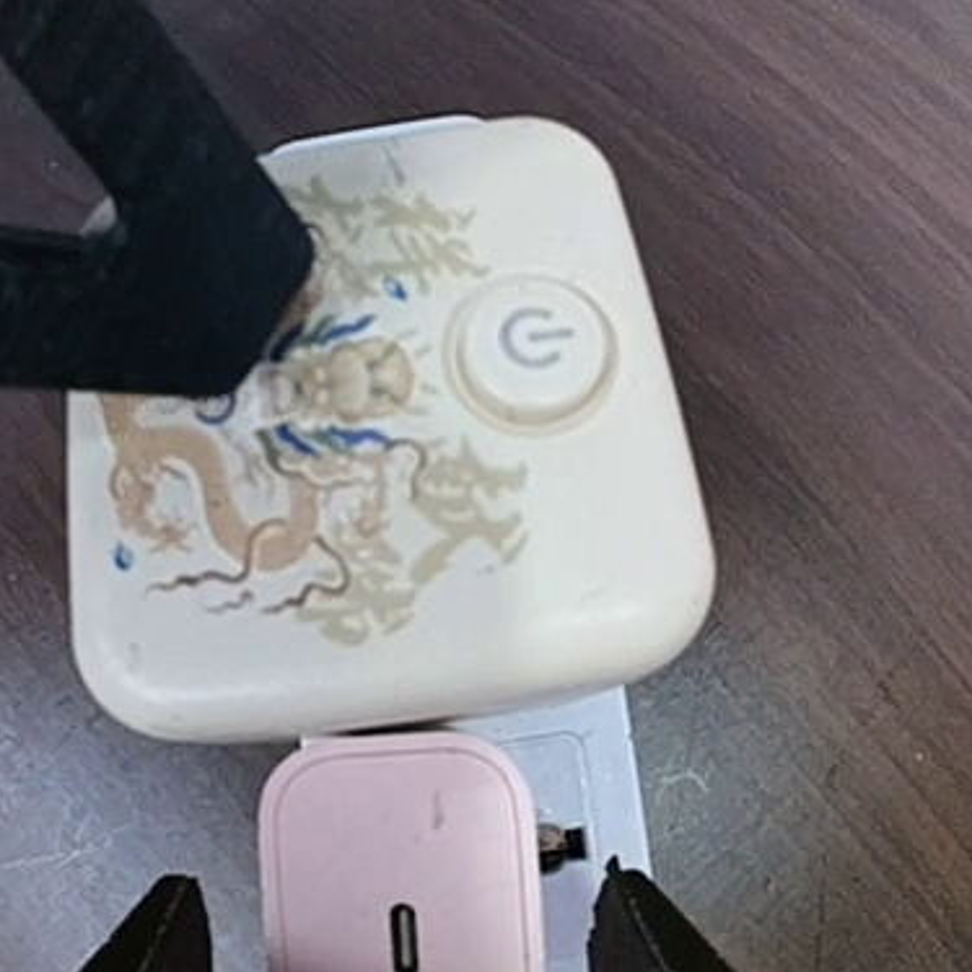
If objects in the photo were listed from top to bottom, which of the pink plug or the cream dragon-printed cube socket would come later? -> the pink plug
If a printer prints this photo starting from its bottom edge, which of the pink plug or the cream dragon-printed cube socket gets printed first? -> the pink plug
